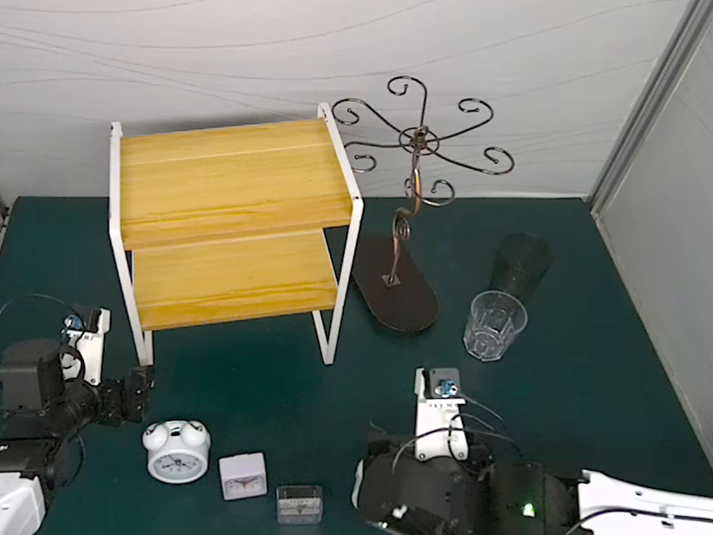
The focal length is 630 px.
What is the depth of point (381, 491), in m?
0.53
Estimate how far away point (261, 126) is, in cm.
86.2
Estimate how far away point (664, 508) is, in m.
0.46
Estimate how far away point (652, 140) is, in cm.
112.1
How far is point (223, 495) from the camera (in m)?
0.86
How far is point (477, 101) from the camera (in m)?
0.91
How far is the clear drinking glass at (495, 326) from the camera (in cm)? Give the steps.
Physical size ≈ 11.3 cm
Edges: (488, 360), (502, 291)
Size in the image = √((502 - 488)² + (360 - 291)²) = 70 px
Distance from the camera = focal length × physical size / size in the image = 630 × 11.3 / 70 = 101.7 cm
